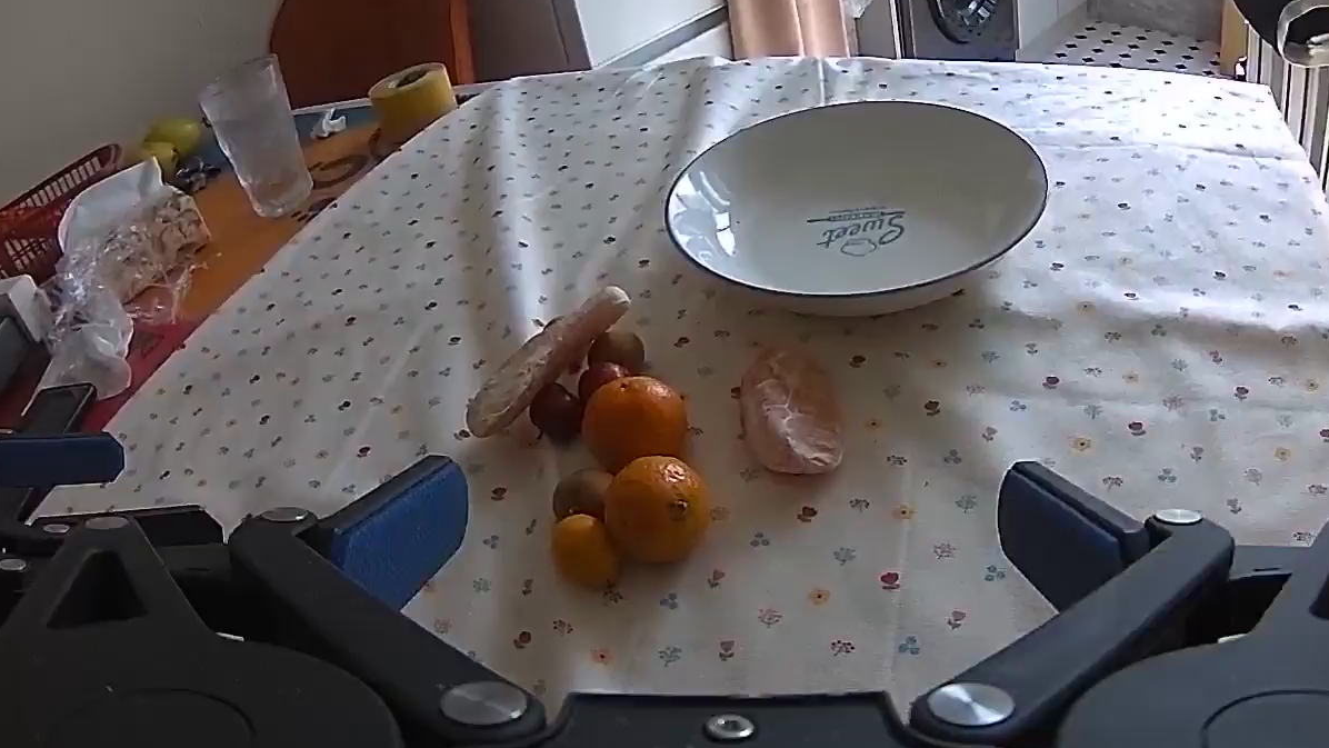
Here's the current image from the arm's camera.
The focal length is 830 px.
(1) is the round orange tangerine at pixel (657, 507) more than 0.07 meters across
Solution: no
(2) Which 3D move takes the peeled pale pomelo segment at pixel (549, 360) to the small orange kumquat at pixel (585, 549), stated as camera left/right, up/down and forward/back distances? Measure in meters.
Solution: 0.026 right, 0.063 down and 0.068 back
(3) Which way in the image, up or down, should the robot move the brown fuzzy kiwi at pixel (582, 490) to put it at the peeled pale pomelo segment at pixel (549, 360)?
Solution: up
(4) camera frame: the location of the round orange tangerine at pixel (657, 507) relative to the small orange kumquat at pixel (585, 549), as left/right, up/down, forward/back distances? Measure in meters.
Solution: 0.027 right, 0.018 up and 0.002 back
